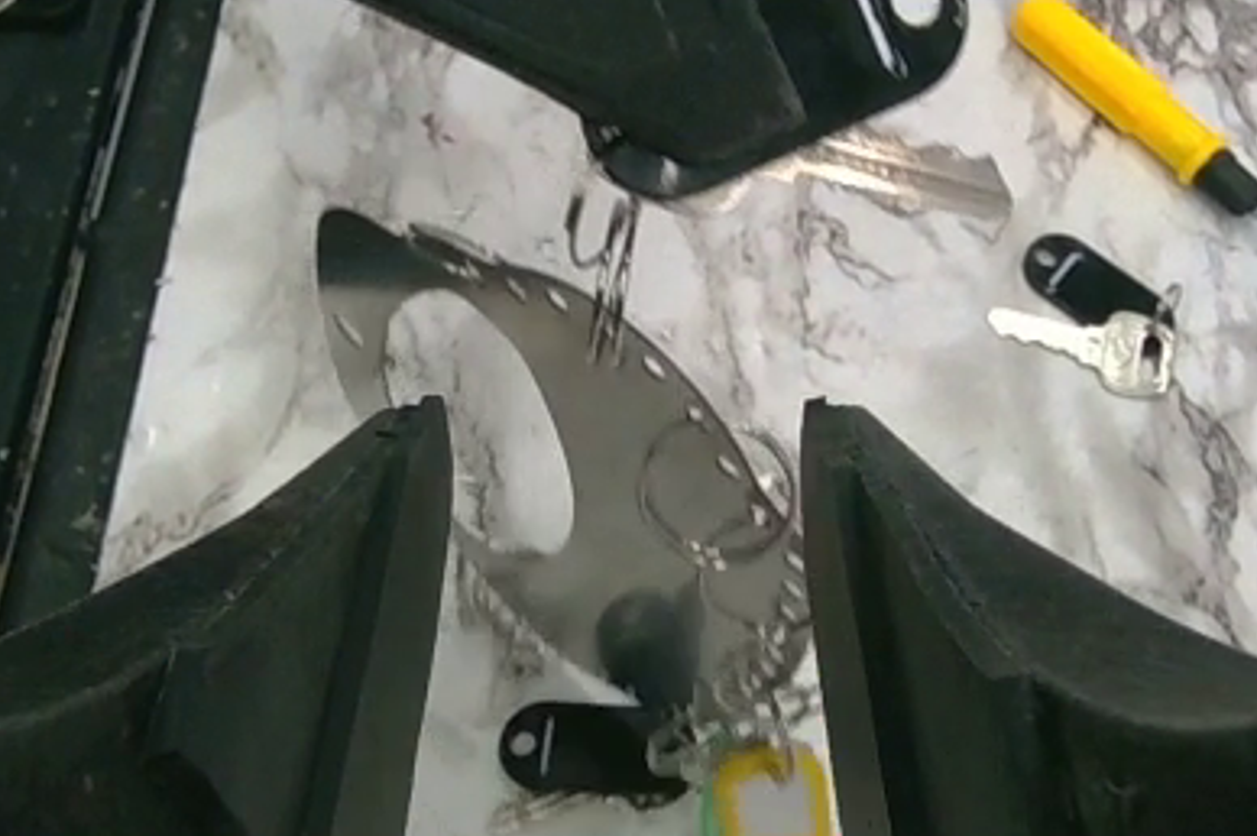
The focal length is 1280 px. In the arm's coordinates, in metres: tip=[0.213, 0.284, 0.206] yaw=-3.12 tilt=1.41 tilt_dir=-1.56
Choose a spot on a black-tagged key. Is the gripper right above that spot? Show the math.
Black-tagged key: pixel (565, 746)
Going straight down, the gripper lands at: (601, 746)
Error right in the picture ≈ -0.009 m
Error up in the picture ≈ 0.000 m
Picture right, in the arm's axes = (cos(yaw), sin(yaw)) = (cos(-3.12), sin(-3.12)) = (-1.000, -0.022)
Picture up, in the arm's axes = (-sin(yaw), cos(yaw)) = (0.022, -1.000)
Move = error right × picture right + error up × picture up = -0.009 × (-1.000, -0.022) + 0.000 × (0.022, -1.000) = (0.009, 0.000) m
Target = tip + move = (0.213, 0.284) + (0.009, 0.000) = (0.222, 0.284) m
Length of the move = √(0.009² + 0.000²) = 0.009 m
Lined up (within 0.02 m)? 0.009 < 0.02, so yes
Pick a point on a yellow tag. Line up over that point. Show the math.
Yellow tag: pixel (772, 795)
Going straight down, the gripper lands at: (601, 746)
Error right in the picture ≈ 0.043 m
Error up in the picture ≈ -0.011 m
Picture right, in the arm's axes = (cos(yaw), sin(yaw)) = (cos(-3.12), sin(-3.12)) = (-1.000, -0.022)
Picture up, in the arm's axes = (-sin(yaw), cos(yaw)) = (0.022, -1.000)
Move = error right × picture right + error up × picture up = 0.043 × (-1.000, -0.022) + (-0.011) × (0.022, -1.000) = (-0.043, 0.010) m
Target = tip + move = (0.213, 0.284) + (-0.043, 0.010) = (0.170, 0.294) m
Length of the move = √((-0.043)² + 0.010²) = 0.044 m
Lined up to begin with (within 0.02 m)? 0.044 ≥ 0.02, so no
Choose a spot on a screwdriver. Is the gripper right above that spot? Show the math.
Screwdriver: pixel (1054, 34)
Going straight down, the gripper lands at: (601, 746)
Error right in the picture ≈ 0.144 m
Error up in the picture ≈ 0.219 m
Picture right, in the arm's axes = (cos(yaw), sin(yaw)) = (cos(-3.12), sin(-3.12)) = (-1.000, -0.022)
Picture up, in the arm's axes = (-sin(yaw), cos(yaw)) = (0.022, -1.000)
Move = error right × picture right + error up × picture up = 0.144 × (-1.000, -0.022) + 0.219 × (0.022, -1.000) = (-0.139, -0.222) m
Target = tip + move = (0.213, 0.284) + (-0.139, -0.222) = (0.074, 0.062) m
Length of the move = √((-0.139)² + (-0.222)²) = 0.262 m
Lined up (within 0.02 m)? 0.262 ≥ 0.02, so no
